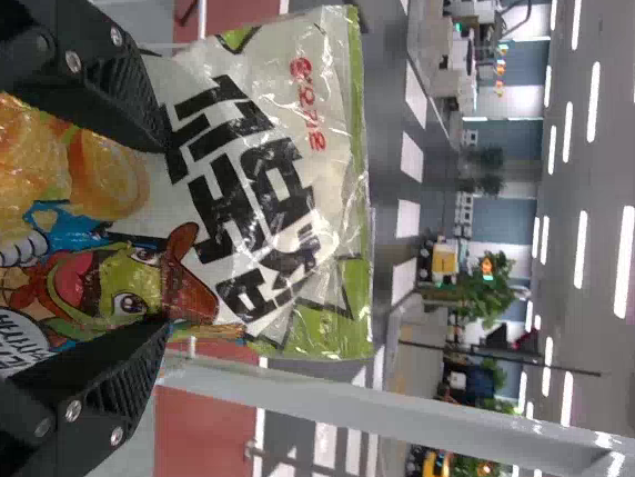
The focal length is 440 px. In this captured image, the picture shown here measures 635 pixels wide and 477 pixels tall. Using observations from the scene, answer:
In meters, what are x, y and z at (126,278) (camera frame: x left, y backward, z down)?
(0.074, -0.170, 0.015)

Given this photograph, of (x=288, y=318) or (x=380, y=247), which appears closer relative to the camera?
(x=288, y=318)

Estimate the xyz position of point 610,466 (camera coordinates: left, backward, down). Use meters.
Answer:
(-0.104, -0.152, 0.081)

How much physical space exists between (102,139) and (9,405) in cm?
12.8

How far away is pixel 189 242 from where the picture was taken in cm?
17.9

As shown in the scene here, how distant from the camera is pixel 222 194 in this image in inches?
7.22

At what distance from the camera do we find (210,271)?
178 mm

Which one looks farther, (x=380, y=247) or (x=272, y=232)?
(x=380, y=247)

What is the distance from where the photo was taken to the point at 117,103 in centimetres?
13.3

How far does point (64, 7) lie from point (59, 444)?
0.106 metres

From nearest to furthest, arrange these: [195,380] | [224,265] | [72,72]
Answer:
[72,72] < [224,265] < [195,380]

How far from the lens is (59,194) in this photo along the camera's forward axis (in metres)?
0.180

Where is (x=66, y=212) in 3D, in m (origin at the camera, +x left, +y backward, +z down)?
(0.102, -0.178, -0.010)

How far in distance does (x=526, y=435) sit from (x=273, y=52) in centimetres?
19.8

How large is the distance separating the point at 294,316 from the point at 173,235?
0.207 feet

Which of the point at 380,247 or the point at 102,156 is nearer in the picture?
the point at 102,156

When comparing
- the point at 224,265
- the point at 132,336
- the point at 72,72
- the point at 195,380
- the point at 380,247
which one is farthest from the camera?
the point at 380,247

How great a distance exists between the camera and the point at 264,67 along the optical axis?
0.198m

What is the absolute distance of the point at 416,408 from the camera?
194 millimetres

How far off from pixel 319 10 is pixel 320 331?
151mm

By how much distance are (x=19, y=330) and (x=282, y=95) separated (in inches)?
5.64

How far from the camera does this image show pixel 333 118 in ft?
0.661

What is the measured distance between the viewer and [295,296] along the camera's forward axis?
0.643 ft
